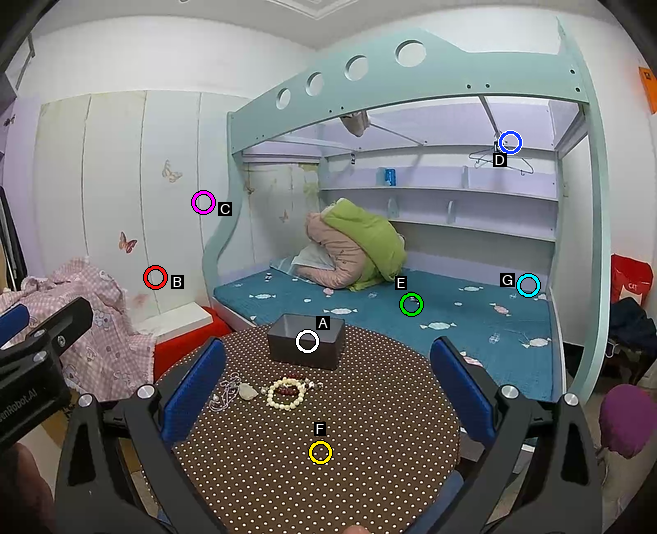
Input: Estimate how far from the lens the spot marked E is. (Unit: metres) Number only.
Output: 1.33
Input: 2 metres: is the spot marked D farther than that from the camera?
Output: No.
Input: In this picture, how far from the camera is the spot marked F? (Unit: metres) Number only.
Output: 0.29
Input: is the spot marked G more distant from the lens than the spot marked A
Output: Yes.
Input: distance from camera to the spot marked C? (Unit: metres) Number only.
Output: 1.50
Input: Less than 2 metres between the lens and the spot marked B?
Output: Yes.
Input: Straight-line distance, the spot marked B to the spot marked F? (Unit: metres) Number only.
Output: 1.51
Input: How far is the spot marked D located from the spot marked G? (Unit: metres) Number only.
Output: 0.92
